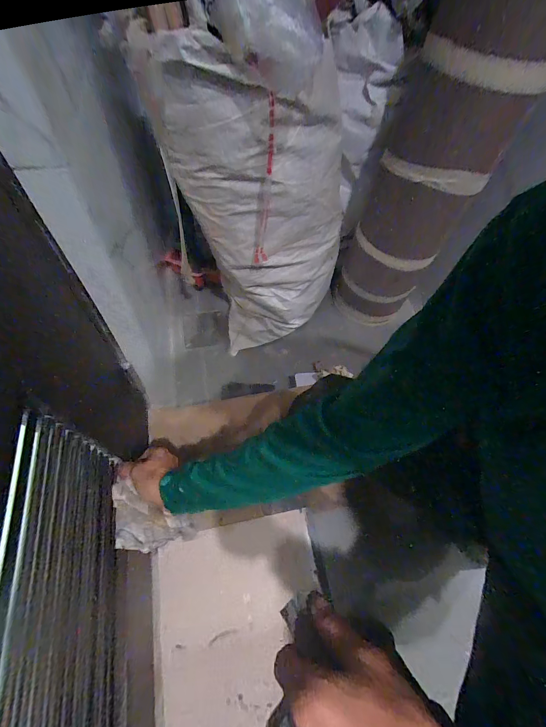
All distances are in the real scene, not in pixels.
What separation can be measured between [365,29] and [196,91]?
44.5cm

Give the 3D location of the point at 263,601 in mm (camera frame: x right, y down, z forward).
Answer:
(-17, 446, 577)

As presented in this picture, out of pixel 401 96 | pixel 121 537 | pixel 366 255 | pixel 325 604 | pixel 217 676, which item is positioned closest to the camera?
pixel 325 604

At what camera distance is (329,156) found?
0.57 meters

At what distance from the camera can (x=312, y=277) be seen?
774mm

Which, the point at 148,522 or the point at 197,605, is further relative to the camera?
the point at 197,605

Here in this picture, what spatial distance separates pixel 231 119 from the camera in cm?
42.6

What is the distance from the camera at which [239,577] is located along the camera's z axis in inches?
23.35

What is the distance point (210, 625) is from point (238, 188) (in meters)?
0.77

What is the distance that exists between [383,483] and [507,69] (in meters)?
0.73

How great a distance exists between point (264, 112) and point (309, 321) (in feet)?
1.74

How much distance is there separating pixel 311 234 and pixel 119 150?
391 millimetres

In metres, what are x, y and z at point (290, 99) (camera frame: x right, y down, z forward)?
(0.024, -0.348, 0.407)

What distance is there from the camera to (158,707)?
0.50m

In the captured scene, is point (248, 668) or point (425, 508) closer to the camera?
point (248, 668)

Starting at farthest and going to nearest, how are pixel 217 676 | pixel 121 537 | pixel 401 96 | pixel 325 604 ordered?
pixel 401 96 > pixel 217 676 > pixel 121 537 > pixel 325 604

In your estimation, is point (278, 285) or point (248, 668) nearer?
point (248, 668)

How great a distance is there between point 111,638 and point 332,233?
83.0 centimetres

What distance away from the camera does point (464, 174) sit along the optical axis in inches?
22.58

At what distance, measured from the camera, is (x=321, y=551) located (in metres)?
0.63

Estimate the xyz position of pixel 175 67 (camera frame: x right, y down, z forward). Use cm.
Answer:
(-11.8, -35.7, 37.1)

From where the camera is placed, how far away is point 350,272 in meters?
0.85

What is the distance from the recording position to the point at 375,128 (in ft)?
2.15
